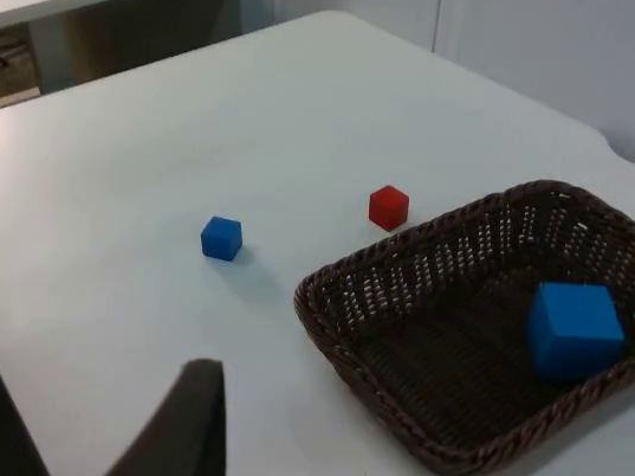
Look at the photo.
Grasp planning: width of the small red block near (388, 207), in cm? Around 3.9 cm, I'd say.
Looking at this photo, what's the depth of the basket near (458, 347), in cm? Estimated at 57.4 cm.
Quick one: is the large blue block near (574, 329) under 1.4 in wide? No
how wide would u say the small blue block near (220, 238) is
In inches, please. It measures about 1.6 in.
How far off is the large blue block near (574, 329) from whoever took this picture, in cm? 51.3 cm or so.
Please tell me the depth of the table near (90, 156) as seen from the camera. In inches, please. I'd estimate 32.8 in.
